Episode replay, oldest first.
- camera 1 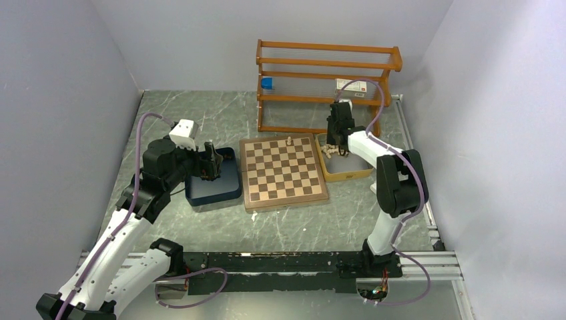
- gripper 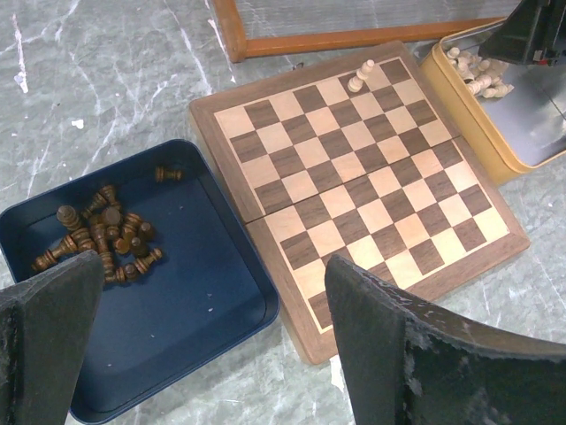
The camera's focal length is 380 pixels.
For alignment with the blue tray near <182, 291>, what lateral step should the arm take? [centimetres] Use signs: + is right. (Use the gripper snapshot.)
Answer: -3.9
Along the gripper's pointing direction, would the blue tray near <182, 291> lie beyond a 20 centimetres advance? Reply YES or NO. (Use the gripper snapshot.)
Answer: NO
